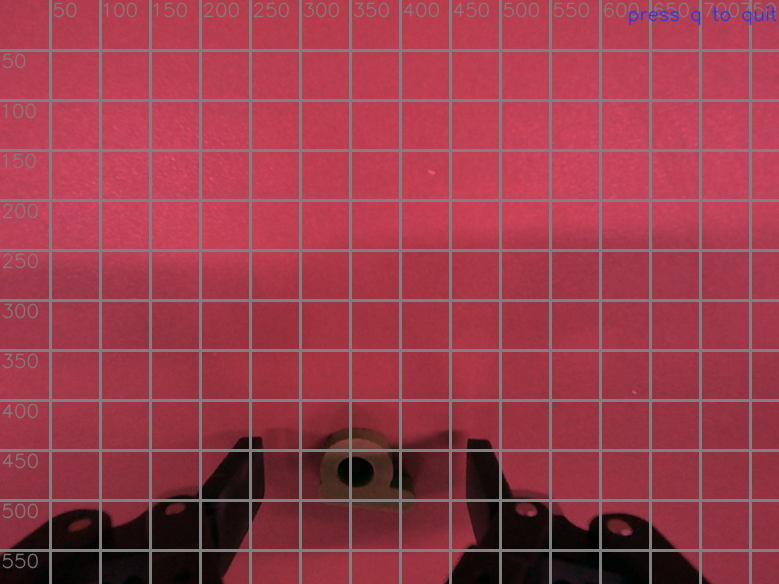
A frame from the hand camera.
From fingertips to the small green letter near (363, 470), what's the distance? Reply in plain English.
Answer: I'd put it at 0.3 in.
